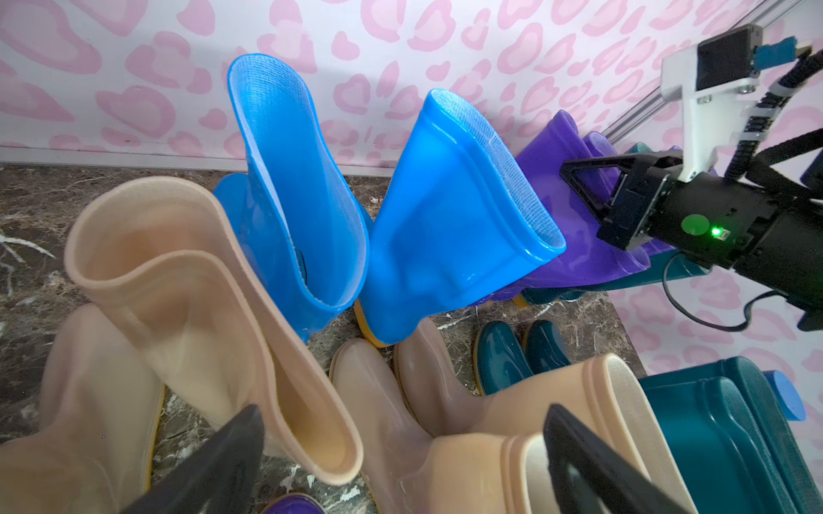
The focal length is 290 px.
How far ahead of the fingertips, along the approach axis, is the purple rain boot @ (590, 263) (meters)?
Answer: 0.195 meters
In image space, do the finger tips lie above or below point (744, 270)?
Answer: below
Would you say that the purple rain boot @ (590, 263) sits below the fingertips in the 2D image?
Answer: no
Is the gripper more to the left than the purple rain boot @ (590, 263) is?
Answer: yes
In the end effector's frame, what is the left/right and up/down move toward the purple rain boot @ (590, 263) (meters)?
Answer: right by 0.191 meters, then down by 0.049 meters
